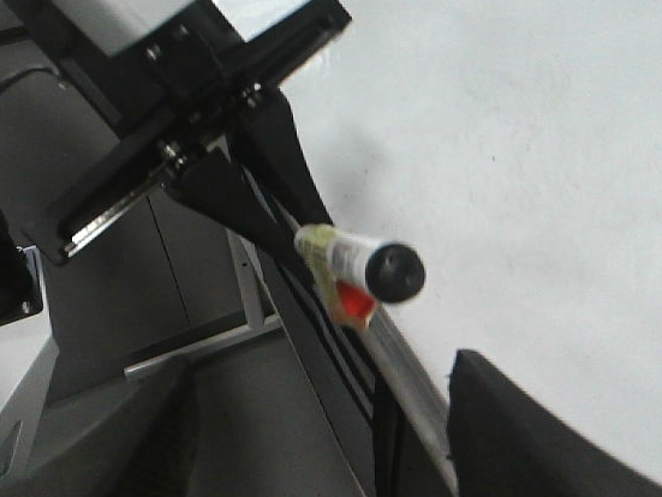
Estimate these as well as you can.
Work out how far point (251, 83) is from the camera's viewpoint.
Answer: 229 millimetres.
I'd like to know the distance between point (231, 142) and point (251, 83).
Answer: 27 millimetres.
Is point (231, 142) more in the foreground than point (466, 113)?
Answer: Yes.
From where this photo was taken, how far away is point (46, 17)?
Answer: 197 millimetres.
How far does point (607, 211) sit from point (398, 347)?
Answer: 116 millimetres.
